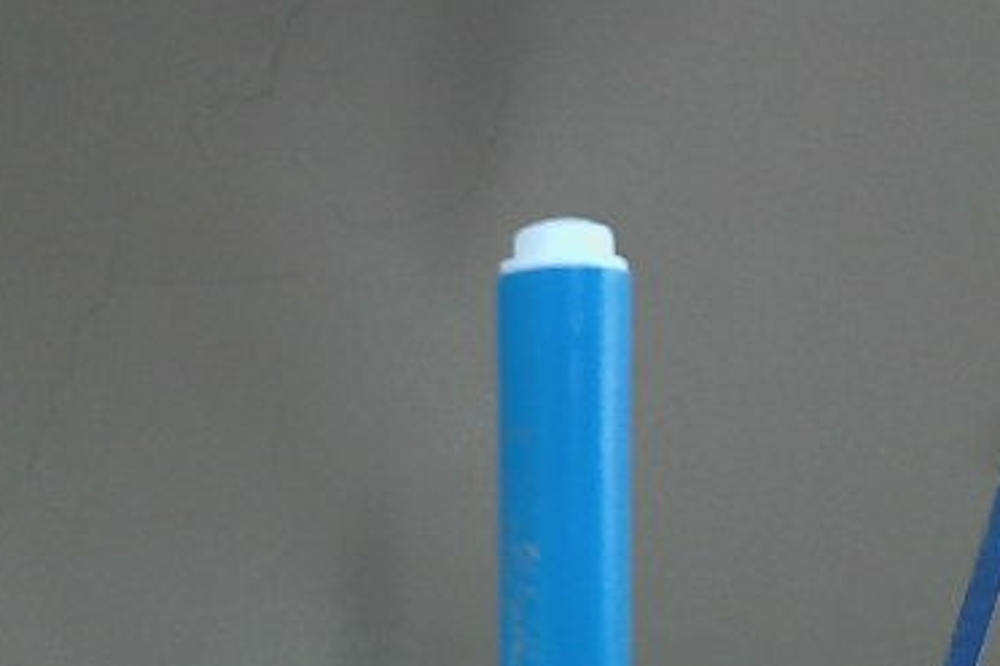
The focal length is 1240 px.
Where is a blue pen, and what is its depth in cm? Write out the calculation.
Location: (565, 291)
Opposite edges: (501, 644), (627, 644)
Apparent size = 627 - 501 = 126 px
Real size: about 1.4 cm
Depth = focal length * real size / apparent size = 1240 * 1.4 / 126 = 13.8 cm
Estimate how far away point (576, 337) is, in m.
0.139
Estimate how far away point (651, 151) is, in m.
0.337
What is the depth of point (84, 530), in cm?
36.2
